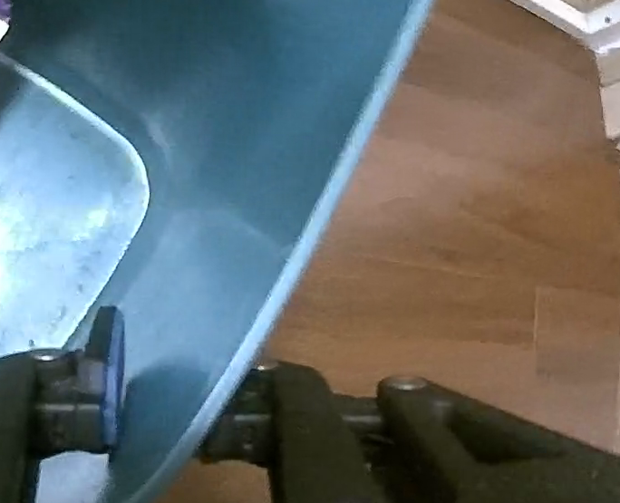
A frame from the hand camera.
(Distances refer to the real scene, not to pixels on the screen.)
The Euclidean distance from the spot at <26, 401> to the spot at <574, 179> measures 59.8 cm.
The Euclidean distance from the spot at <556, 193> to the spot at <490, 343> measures 15.3 cm.
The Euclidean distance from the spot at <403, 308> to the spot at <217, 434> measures 40.1 cm.
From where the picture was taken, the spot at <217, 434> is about 9.3 cm away.
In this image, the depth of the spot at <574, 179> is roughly 60.2 cm.
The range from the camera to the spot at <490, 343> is 53.0 cm.
